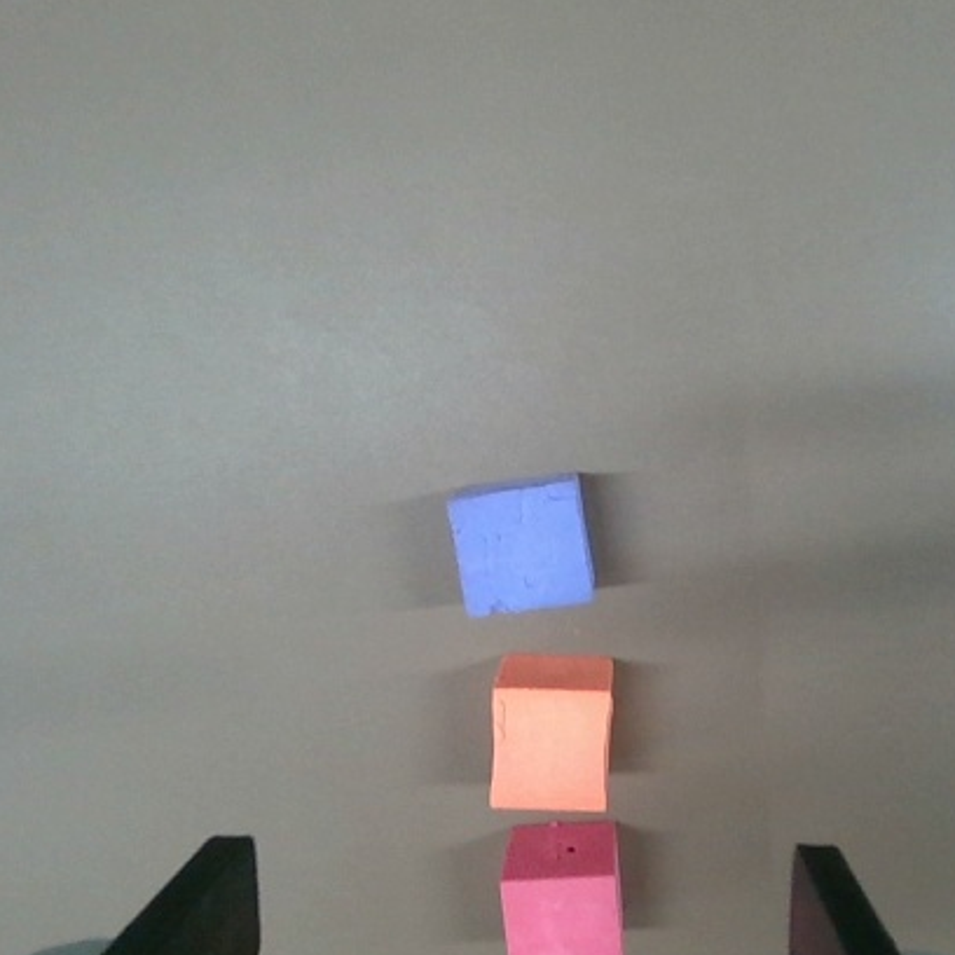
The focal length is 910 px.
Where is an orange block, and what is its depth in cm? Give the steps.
Pixel: (553, 701)
Edges: (547, 808), (554, 656)
Size in the image = √((554 − 547)² + (808 − 656)²) = 152 px
Actual size ≈ 7.9 cm
Depth = focal length × actual size / size in the image = 910 × 7.9 / 152 = 47.3 cm
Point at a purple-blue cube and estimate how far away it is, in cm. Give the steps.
Pixel: (520, 532)
Edges: (457, 556), (587, 537)
Size in the image = √((587 − 457)² + (556 − 537)²) = 131 px
Actual size ≈ 6.2 cm
Depth = focal length × actual size / size in the image = 910 × 6.2 / 131 = 43.1 cm
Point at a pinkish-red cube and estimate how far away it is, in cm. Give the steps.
Pixel: (562, 892)
Edges: (504, 904), (619, 899)
Size in the image = √((619 − 504)² + (904 − 899)²) = 115 px
Actual size ≈ 5.9 cm
Depth = focal length × actual size / size in the image = 910 × 5.9 / 115 = 46.7 cm
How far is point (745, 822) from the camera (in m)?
0.520
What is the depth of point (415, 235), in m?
0.464
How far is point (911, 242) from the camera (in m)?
0.458
